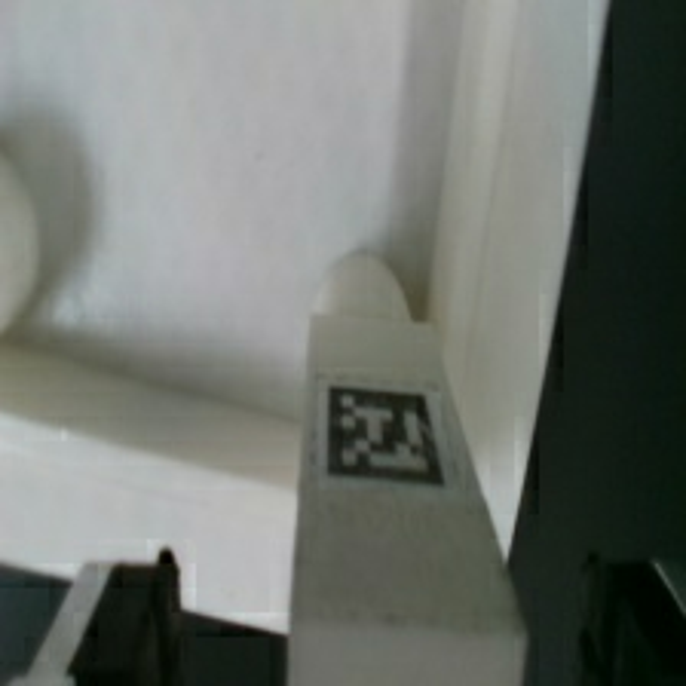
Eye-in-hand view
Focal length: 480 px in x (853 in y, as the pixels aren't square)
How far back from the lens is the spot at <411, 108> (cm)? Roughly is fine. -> 14
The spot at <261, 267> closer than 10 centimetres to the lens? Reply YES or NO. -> NO
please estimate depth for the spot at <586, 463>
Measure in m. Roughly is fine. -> 0.17
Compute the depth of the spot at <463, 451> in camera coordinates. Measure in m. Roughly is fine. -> 0.09
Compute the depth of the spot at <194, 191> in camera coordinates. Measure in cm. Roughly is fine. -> 14
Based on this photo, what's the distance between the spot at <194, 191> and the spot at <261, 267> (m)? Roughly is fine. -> 0.02
